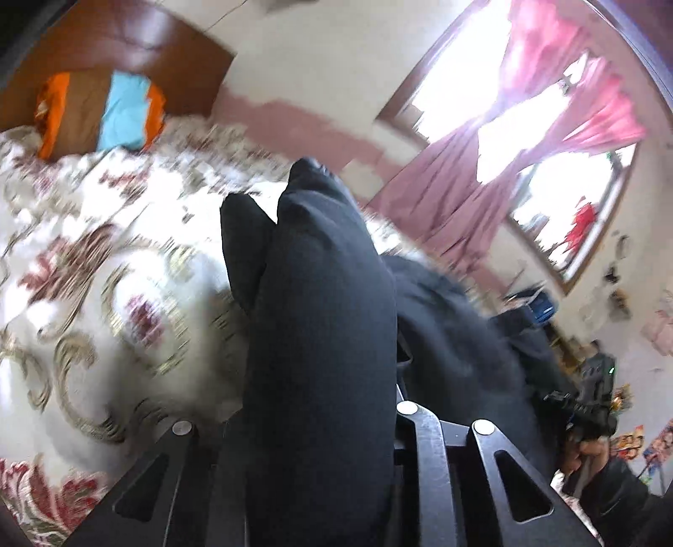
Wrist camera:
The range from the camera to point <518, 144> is 100.9 centimeters.
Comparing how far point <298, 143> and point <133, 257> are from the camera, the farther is point <298, 143>.
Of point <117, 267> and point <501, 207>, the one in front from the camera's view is point <117, 267>.
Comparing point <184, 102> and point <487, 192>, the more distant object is point <487, 192>.
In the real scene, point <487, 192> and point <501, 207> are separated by 12.0 centimeters, point to point.
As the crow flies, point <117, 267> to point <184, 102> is 120.4 centimeters.
